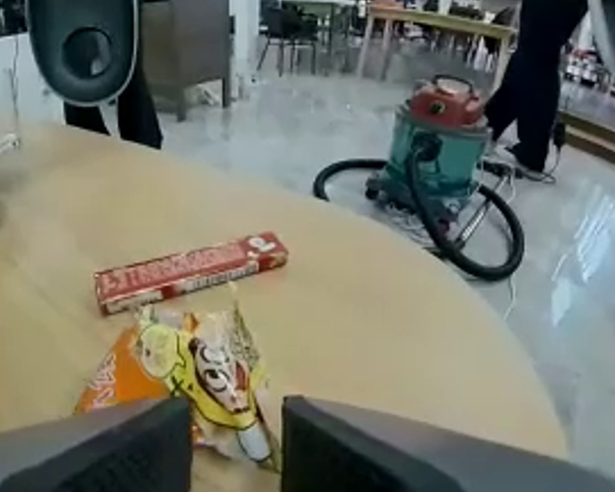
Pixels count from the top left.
<question>Is the spot at pixel [375, 51] further away from the camera than the orange-and-yellow snack packet @ [187, 370]? Answer yes or no.</question>
<answer>Yes</answer>
<question>what's the gap in depth from the spot at pixel [232, 103] to the spot at pixel [280, 19]
Answer in m. Roughly is fine. Just the number.</question>
<answer>0.7</answer>
<question>For the log: distance between the red stick packet @ [191, 270] and the spot at pixel [232, 103]? Answer in m. Roughly is fine. Just the number.</question>
<answer>2.3</answer>
